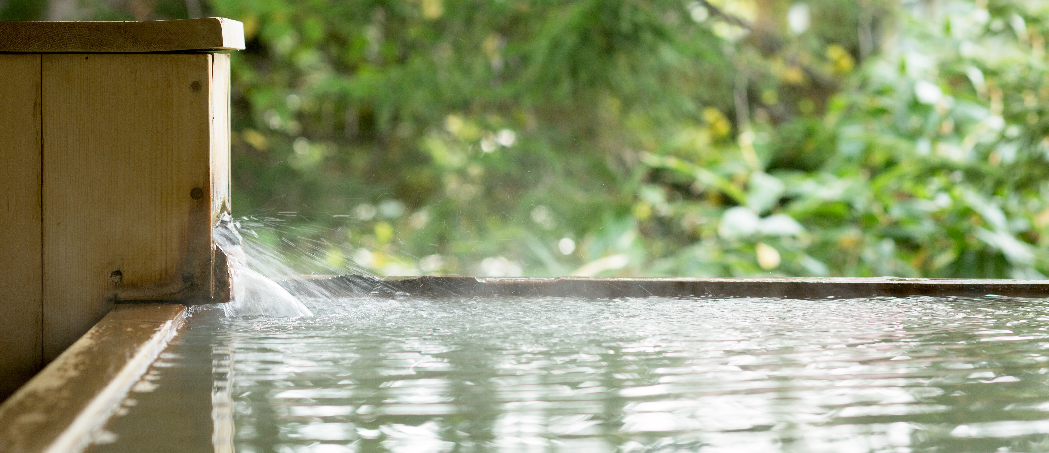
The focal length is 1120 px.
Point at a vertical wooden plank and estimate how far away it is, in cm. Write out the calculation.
Location: (122, 186)
Edge pixels: (52, 358), (141, 56)
Apparent size = √((141 − 52)² + (358 − 56)²) = 315 px
True size ≈ 34.0 cm
Distance = focal length × true size ÷ apparent size = 1120 × 34.0 ÷ 315 = 120.9 cm
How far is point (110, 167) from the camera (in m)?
1.202
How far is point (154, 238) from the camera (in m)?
1.213
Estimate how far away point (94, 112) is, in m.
1.202
